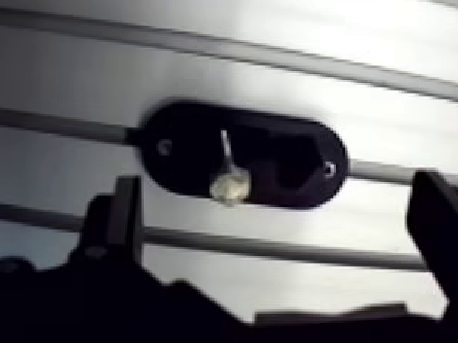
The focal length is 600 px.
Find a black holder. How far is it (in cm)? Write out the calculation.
Location: (180, 146)
Edge pixels: (126, 137), (349, 175)
Size in the image = sqrt((349 - 126)^2 + (175 - 137)^2) = 226 px
Physical size: about 11.4 cm
Distance = focal length * physical size / size in the image = 600 * 11.4 / 226 = 30.3 cm
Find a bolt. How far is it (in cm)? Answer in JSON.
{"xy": [226, 176], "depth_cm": 24.7}
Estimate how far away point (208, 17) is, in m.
0.283
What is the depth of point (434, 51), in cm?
29.1
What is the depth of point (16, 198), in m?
0.296
